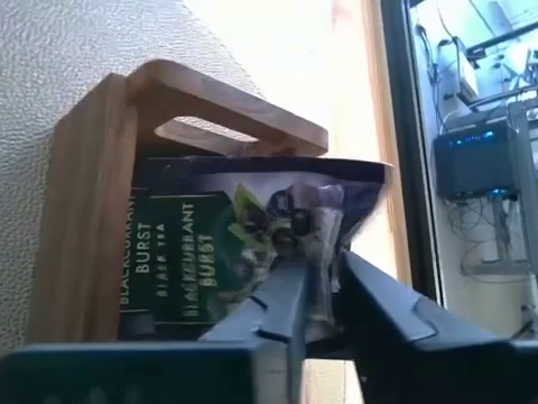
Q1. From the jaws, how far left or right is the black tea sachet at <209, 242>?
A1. left by 36 millimeters

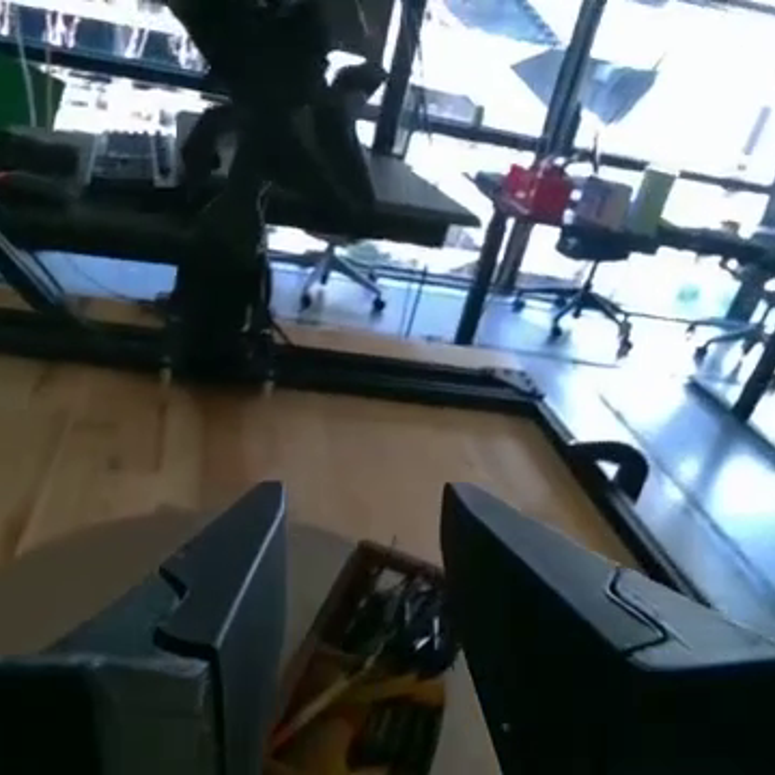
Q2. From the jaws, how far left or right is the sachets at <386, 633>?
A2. right by 30 millimeters

